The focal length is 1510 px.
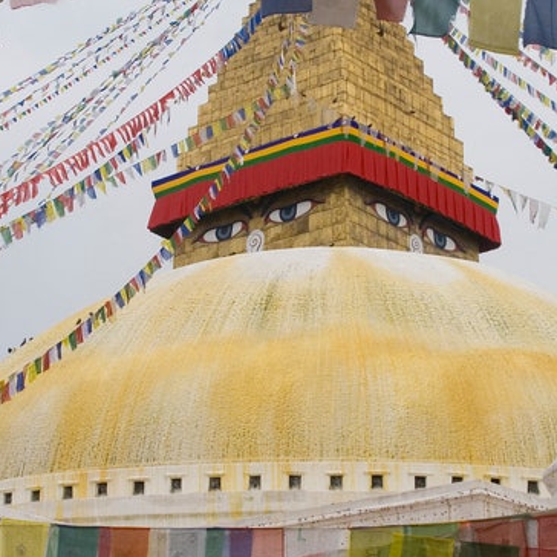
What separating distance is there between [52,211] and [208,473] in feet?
20.0

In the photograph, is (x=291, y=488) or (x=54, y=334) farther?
(x=54, y=334)

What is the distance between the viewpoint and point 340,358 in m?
18.7

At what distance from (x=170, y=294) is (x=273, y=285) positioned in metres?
1.57

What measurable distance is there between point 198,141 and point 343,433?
14.4 feet

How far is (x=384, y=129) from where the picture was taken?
26.7 metres

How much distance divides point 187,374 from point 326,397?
1.91 metres

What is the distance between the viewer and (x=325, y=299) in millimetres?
20313

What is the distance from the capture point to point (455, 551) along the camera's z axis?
856 cm

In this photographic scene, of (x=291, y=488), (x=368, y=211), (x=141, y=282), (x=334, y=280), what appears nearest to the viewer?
(x=141, y=282)

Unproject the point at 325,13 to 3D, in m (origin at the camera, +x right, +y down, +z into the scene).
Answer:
(0.30, -1.69, 9.58)

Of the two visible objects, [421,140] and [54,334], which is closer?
[54,334]

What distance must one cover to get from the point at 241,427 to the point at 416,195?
29.9 feet

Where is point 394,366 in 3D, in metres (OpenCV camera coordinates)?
(1.42, 1.08, 18.57)

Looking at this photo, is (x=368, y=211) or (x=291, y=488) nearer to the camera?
(x=291, y=488)

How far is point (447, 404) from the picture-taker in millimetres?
18053

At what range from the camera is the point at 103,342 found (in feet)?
67.5

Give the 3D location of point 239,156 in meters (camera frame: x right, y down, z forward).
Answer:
(-0.37, -1.16, 14.37)

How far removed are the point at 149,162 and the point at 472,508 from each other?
189 inches

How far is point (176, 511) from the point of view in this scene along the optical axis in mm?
17456

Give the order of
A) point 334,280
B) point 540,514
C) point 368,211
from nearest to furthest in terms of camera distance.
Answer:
point 540,514 < point 334,280 < point 368,211

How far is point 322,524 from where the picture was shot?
1582 cm

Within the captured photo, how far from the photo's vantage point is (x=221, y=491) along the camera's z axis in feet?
57.4
